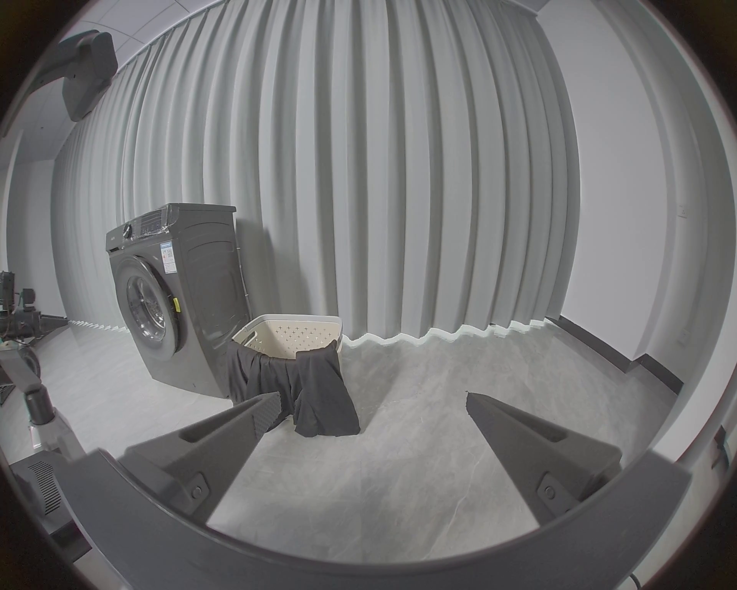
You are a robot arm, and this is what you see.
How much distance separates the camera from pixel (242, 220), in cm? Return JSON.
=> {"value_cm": 95.6}
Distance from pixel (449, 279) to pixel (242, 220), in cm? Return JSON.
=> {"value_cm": 123.6}
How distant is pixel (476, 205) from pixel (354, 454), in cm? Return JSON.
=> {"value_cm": 131.5}
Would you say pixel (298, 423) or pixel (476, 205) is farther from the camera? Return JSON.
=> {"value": "pixel (476, 205)"}
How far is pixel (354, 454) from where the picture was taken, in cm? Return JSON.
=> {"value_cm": 55.5}
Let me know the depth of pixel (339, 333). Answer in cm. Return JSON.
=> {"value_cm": 74.3}
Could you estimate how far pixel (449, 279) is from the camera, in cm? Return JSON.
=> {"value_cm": 114.9}
